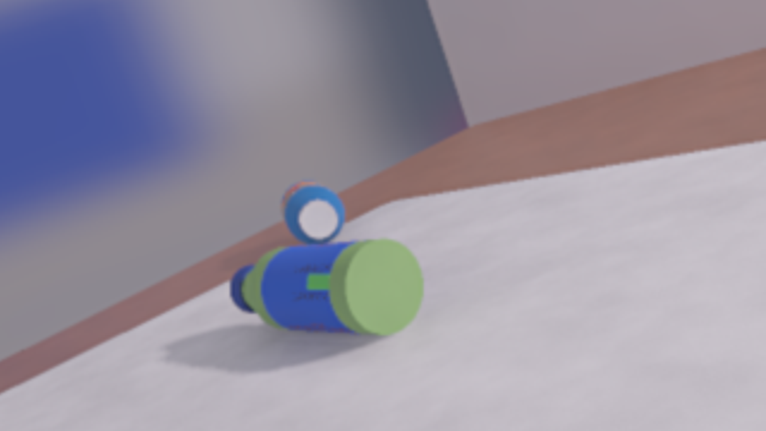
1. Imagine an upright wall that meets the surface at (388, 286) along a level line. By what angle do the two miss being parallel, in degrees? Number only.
0
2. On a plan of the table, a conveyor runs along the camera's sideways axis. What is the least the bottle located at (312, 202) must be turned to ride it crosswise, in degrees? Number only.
7
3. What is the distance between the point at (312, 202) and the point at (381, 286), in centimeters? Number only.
30.1
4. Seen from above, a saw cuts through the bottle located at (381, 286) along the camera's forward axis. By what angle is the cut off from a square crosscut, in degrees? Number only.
51
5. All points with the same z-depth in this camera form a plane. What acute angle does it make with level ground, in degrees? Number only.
81
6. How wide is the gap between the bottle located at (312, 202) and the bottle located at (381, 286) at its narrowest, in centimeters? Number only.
16.7
